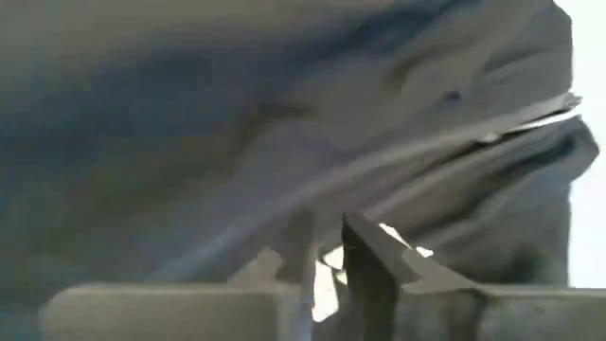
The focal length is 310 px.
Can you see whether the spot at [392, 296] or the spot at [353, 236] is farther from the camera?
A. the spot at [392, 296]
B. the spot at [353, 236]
B.
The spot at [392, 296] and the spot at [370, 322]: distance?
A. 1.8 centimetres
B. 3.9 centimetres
A.
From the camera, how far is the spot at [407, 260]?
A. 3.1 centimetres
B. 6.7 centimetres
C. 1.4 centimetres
B.
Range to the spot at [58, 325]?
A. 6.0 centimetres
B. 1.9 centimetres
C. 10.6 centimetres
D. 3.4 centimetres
D.
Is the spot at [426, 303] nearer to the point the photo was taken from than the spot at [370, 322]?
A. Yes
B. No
A.
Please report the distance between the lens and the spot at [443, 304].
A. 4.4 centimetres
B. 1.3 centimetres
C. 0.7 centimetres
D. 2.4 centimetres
A.
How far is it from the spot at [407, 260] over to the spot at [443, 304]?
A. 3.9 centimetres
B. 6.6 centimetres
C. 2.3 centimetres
C.
